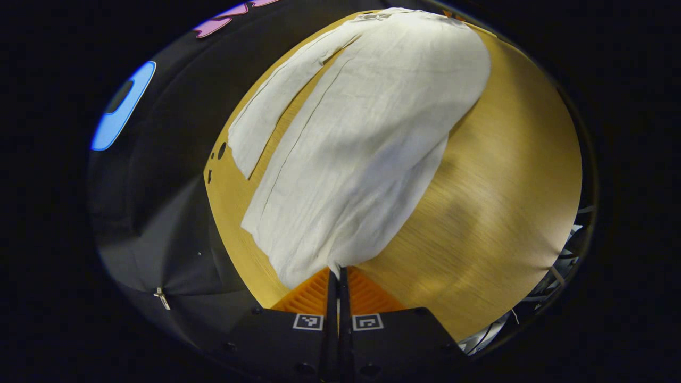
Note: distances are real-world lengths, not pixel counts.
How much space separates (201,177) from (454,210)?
687 millimetres

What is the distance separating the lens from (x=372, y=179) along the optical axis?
135mm

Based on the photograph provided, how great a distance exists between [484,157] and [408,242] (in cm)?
10.2

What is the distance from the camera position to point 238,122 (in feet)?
1.133

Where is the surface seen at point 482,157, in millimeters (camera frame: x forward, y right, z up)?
(99, 114, 33)

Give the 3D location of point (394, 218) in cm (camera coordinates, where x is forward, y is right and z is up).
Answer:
(12.8, 4.2, -2.2)

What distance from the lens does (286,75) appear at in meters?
0.274

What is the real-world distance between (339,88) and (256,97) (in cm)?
28.0

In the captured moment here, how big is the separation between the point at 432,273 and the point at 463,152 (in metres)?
0.112

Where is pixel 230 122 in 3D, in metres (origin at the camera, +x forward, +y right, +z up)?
(0.408, -0.350, 0.255)

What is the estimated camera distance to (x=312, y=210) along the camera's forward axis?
16.9cm

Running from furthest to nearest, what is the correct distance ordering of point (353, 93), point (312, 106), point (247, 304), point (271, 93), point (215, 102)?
point (247, 304) → point (215, 102) → point (271, 93) → point (312, 106) → point (353, 93)

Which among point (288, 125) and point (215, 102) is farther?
point (215, 102)

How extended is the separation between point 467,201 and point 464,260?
5.2 centimetres

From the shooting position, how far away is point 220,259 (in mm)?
456

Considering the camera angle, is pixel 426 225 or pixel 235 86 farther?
pixel 235 86

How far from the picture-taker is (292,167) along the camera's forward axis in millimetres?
201

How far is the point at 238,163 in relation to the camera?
298 mm

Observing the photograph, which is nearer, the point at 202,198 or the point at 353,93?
the point at 353,93

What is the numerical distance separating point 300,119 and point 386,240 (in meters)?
0.204

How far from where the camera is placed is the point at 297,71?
25.7 centimetres

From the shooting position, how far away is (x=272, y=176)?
0.222m

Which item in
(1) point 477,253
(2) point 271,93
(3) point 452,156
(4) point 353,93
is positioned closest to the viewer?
(1) point 477,253
